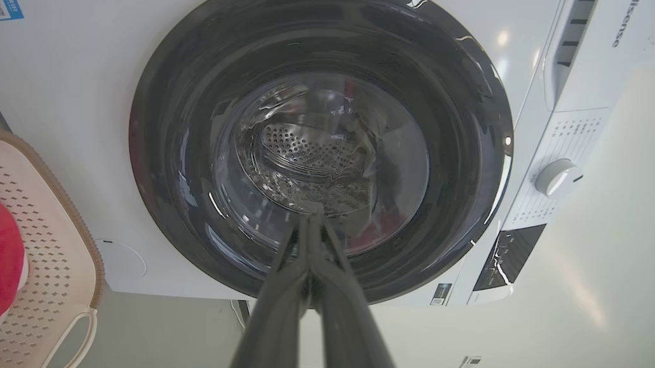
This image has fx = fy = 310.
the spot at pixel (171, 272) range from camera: 0.62 metres.
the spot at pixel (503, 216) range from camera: 0.54 metres.
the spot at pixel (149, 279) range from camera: 0.64 metres.
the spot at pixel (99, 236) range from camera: 0.58 metres.
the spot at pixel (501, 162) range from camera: 0.44 metres.
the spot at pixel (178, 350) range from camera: 1.04 metres.
